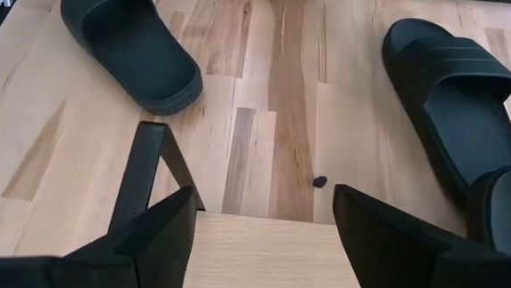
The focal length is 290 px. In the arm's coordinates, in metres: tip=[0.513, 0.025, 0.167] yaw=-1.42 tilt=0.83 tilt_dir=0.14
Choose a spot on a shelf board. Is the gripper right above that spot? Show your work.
Shelf board: pixel (262, 252)
Spot straight below the gripper: (253, 245)
Error right in the image: about 0.006 m
Error up in the image: about -0.005 m
Image right, in the arm's axes = (cos(yaw), sin(yaw)) = (cos(-1.42), sin(-1.42)) = (0.150, -0.989)
Image up, in the arm's axes = (-sin(yaw), cos(yaw)) = (0.989, 0.150)
Move = error right * image right + error up * image up = 0.006 * (0.150, -0.989) + (-0.005) * (0.989, 0.150) = (-0.004, -0.007) m
Goal = tip + move = (0.513, 0.025) + (-0.004, -0.007) = (0.509, 0.018) m
Length of the move = sqrt((-0.004)^2 + (-0.007)^2) = 0.008 m
Lined up (within 0.02 m)? 0.008 < 0.02, so yes
